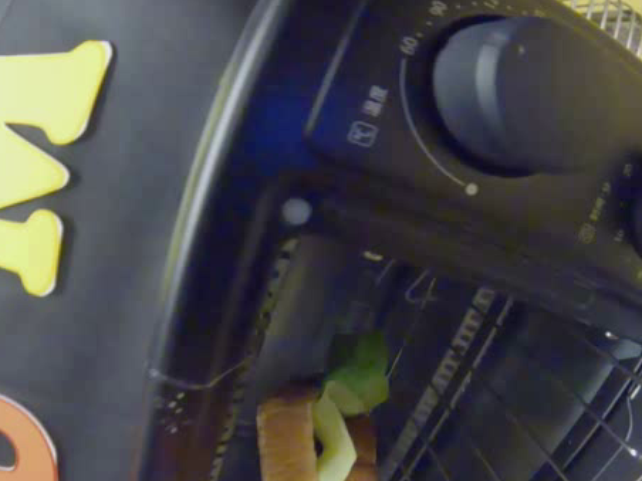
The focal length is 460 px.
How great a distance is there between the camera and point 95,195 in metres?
0.442

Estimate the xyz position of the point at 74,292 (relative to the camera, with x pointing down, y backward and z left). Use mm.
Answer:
(51, -449, 269)

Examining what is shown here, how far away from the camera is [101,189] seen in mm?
442

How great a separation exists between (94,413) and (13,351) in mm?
136

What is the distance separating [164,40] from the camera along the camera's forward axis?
42.7 centimetres

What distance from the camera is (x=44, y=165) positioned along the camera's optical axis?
434mm

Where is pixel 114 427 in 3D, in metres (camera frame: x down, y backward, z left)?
(0.243, -0.462, 0.251)

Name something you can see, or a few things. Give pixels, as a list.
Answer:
- wire rack (529, 430)
- toaster oven (472, 260)

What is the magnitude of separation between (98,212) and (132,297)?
112 mm

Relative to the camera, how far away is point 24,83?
1.377ft

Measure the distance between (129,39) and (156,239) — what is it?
267 mm

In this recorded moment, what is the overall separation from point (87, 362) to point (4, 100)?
38.2cm

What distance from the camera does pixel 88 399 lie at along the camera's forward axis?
457 millimetres

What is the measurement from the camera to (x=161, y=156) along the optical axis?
44.4 centimetres

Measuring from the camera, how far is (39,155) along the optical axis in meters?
0.432
